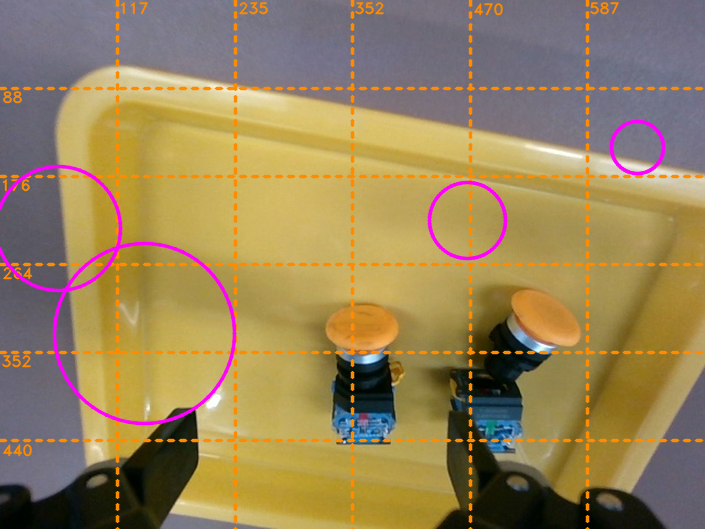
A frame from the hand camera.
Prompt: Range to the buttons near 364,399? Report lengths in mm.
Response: approximately 232 mm

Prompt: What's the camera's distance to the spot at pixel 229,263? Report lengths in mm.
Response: approximately 238 mm

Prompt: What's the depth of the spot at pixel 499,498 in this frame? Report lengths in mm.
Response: approximately 99 mm

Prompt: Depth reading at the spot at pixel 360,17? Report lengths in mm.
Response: approximately 190 mm

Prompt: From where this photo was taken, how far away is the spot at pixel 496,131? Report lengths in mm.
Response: approximately 208 mm

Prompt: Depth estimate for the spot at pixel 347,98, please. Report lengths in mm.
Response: approximately 204 mm

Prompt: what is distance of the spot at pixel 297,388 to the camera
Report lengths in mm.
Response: approximately 268 mm

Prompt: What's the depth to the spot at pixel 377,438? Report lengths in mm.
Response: approximately 243 mm

